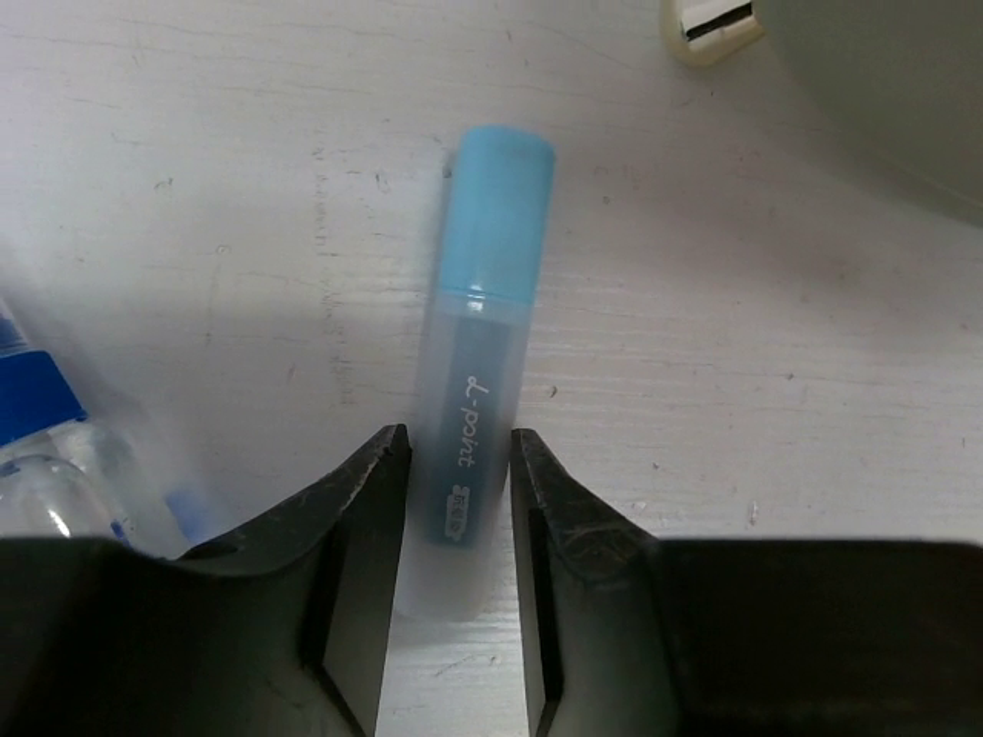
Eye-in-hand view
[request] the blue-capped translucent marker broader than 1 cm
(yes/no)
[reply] Yes
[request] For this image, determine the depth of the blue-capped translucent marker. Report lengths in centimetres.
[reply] 14.2 cm
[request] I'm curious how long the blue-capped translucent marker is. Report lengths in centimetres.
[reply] 12.0 cm
